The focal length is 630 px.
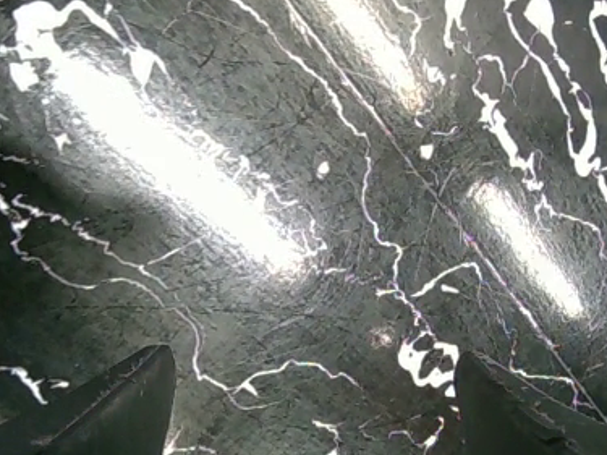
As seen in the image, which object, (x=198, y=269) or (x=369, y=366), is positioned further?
(x=369, y=366)

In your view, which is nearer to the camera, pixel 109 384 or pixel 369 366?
pixel 109 384

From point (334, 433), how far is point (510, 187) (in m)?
0.137

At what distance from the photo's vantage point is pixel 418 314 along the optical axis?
0.278 m

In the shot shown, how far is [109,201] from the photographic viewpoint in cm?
20.2

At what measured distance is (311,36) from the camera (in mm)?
225

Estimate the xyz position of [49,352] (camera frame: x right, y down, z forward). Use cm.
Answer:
(-8.2, 4.0, 20.2)

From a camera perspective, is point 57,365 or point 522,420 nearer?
point 522,420

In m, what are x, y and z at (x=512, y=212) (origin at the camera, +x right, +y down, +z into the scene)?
(0.098, -0.007, 0.293)

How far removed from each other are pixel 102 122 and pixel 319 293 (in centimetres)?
10.3

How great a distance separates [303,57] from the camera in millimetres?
225

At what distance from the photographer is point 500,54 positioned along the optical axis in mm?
269

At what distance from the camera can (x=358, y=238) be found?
0.829ft

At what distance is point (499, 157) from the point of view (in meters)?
0.282

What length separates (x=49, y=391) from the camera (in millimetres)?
204

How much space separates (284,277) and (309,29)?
0.089 m

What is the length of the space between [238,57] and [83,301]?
95 mm

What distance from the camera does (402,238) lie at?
264mm

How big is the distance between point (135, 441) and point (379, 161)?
0.161 meters

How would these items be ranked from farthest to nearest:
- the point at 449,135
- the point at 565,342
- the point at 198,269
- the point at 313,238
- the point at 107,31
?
the point at 565,342, the point at 449,135, the point at 313,238, the point at 198,269, the point at 107,31

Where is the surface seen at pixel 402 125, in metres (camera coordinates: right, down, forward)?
(0.039, -0.040, 0.252)

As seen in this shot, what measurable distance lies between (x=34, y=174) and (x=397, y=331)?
6.25 inches

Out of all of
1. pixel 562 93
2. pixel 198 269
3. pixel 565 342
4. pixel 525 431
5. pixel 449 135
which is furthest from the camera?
pixel 565 342
